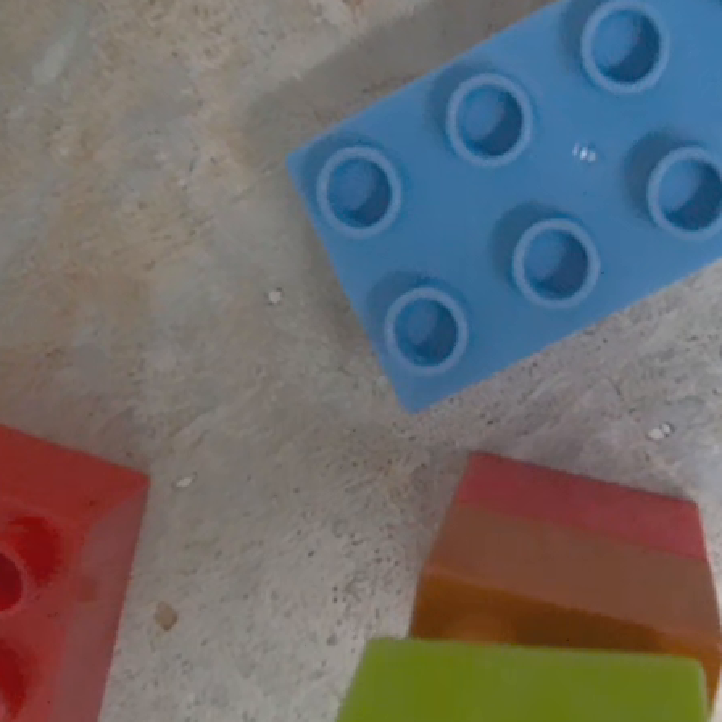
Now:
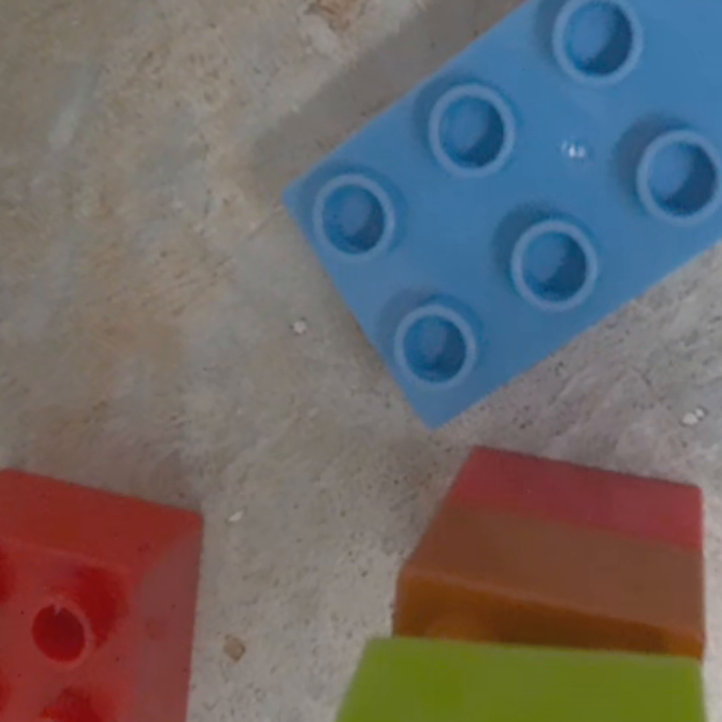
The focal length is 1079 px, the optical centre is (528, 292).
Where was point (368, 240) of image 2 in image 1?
[370, 216]
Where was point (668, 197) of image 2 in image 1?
[673, 211]
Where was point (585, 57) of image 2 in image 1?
[610, 63]
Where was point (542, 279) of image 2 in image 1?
[540, 276]
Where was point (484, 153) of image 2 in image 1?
[498, 145]
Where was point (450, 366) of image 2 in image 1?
[437, 352]
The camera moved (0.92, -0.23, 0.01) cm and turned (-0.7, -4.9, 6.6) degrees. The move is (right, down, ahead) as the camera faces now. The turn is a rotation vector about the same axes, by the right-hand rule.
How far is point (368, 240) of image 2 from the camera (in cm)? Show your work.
In image 1: (370, 216)
Lens distortion: small
Corrected for the turn = (370, 216) rotated by (0.7, 4.9, -6.6) degrees = (455, 217)
Disparity in x = 455 − 368 = 87 px
Pixels from centre = 455 − 528 = -73 px
Depth = (focal length × move right − pixels from centre × move ahead) / disparity = (1079 × 0.92 − (-73) × 0.01) / 87 = (992.68 − (-0.73)) / 87 = 993.41 / 87 = 11.4 cm
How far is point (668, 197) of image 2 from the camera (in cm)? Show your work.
In image 1: (673, 211)
Lens distortion: small
Corrected for the turn = (673, 211) rotated by (0.7, 4.9, -6.6) degrees = (757, 175)
Disparity in x = 757 − 668 = 89 px
Pixels from centre = 757 − 528 = 229 px
Depth = (focal length × move right − pixels from centre × move ahead) / disparity = (1079 × 0.92 − 229 × 0.01) / 89 = (992.68 − 2.29) / 89 = 990.39 / 89 = 11.1 cm
